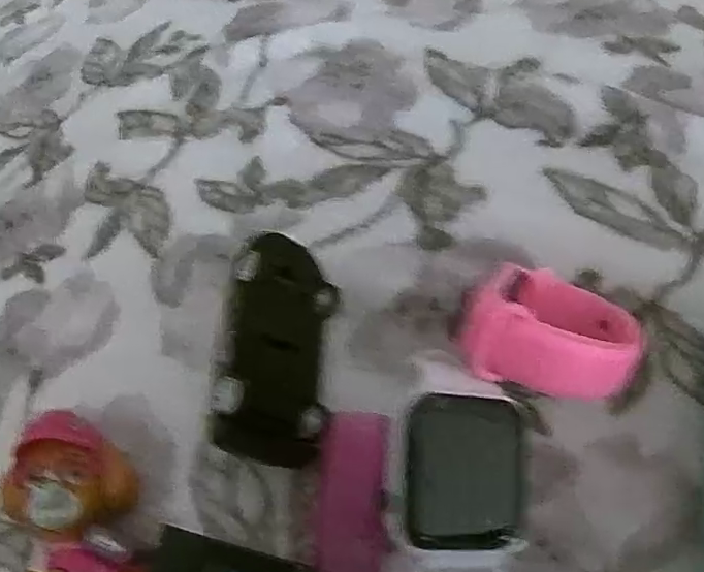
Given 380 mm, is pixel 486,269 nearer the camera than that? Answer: Yes
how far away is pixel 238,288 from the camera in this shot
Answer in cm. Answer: Approx. 19.6 cm
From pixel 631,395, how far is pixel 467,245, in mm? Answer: Approx. 78 mm
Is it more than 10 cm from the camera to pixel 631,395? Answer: Yes
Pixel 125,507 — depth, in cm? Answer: Approx. 18.5 cm
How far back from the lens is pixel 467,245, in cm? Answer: Approx. 22.2 cm
